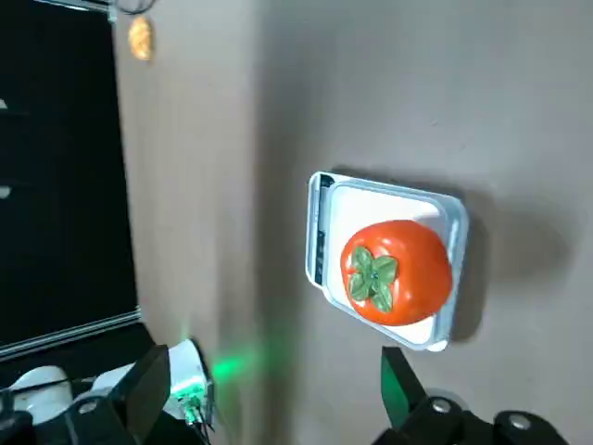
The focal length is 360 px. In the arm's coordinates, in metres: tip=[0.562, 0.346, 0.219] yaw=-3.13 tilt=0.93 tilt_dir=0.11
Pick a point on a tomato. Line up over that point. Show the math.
Tomato: pixel (394, 261)
Spot straight below the gripper: (507, 259)
Offset right in the image ~ -0.032 m
Offset up in the image ~ 0.009 m
Image right, in the arm's axes = (cos(yaw), sin(yaw)) = (cos(-3.13), sin(-3.13)) = (-1.000, -0.012)
Image up, in the arm's axes = (-sin(yaw), cos(yaw)) = (0.012, -1.000)
Move = offset right * image right + offset up * image up = -0.032 * (-1.000, -0.012) + 0.009 * (0.012, -1.000) = (0.032, -0.009) m
Goal = tip + move = (0.562, 0.346) + (0.032, -0.009) = (0.594, 0.337) m
Distance to move = sqrt(0.032**2 + (-0.009)**2) = 0.033 m
Lined up already (within 0.02 m)? 0.033 >= 0.02, so no
